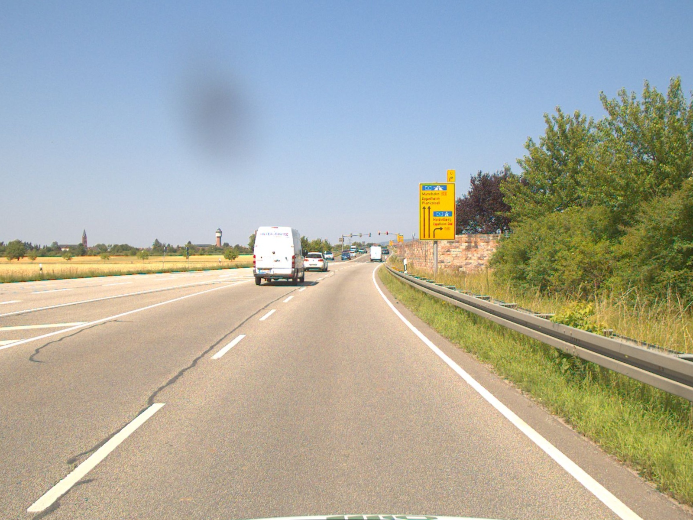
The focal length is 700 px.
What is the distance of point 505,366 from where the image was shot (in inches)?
375

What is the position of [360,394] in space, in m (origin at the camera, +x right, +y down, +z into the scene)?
(0.15, 1.41, 7.75)

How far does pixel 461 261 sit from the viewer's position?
40.7 m

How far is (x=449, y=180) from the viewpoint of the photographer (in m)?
37.1

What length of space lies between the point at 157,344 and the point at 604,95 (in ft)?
50.0

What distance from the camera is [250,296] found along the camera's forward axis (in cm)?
2441

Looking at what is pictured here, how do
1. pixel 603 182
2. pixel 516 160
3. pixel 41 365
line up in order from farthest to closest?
1. pixel 516 160
2. pixel 603 182
3. pixel 41 365

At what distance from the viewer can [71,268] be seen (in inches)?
1922

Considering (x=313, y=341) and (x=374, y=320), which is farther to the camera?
(x=374, y=320)

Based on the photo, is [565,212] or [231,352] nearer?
[231,352]

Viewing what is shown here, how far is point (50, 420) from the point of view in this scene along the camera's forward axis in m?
6.39

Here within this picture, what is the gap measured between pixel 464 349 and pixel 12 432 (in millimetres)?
7425

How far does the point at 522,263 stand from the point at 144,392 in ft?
57.9

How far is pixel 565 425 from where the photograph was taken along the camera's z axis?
6.41 meters

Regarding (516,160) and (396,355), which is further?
(516,160)

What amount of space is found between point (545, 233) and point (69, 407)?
19.0 meters

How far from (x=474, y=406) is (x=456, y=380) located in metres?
1.47

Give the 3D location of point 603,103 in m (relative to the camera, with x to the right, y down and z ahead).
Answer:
(7.74, -4.47, 21.02)

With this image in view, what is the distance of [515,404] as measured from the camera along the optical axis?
7.31m

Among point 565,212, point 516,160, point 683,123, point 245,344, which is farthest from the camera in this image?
point 516,160

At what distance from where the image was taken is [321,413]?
6814mm

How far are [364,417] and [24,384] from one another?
13.3 ft

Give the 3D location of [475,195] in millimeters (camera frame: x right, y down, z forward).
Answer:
(8533, -4039, 46138)
